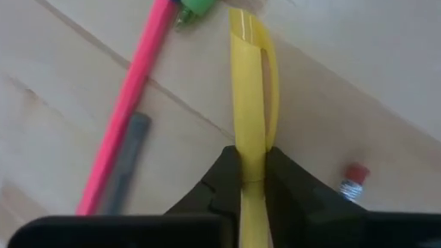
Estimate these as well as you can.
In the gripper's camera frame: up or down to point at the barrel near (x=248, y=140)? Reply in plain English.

Up, in its own frame.

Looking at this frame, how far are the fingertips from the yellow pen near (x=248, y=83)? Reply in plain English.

It's 3.0 centimetres.

